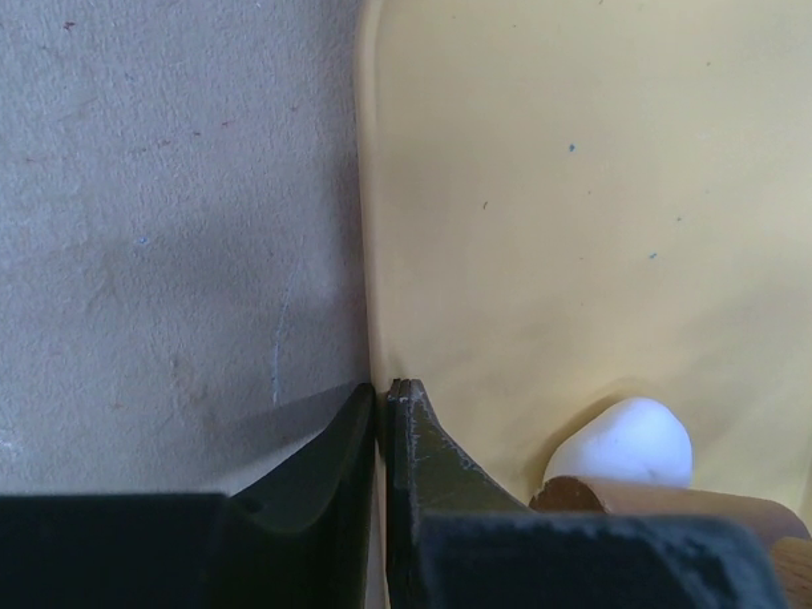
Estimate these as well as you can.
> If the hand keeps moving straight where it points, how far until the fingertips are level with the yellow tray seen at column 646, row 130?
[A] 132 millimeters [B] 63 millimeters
[B]
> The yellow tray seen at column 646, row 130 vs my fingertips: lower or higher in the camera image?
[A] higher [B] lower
[A]
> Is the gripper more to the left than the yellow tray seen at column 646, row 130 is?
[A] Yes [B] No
[A]
